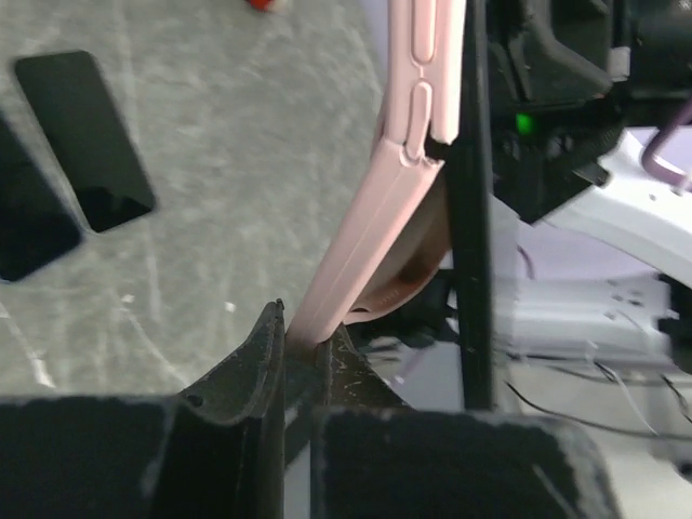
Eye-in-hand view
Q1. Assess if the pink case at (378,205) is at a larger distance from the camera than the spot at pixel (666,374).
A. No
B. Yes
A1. A

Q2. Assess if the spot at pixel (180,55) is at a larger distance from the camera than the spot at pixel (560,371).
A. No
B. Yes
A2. A

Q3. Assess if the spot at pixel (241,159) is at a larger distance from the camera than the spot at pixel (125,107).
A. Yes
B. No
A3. A

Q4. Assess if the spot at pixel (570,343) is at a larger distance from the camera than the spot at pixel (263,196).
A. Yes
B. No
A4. B

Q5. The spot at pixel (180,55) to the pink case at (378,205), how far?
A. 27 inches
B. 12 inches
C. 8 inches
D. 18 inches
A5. D

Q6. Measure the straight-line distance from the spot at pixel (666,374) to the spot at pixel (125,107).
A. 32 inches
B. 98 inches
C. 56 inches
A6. A

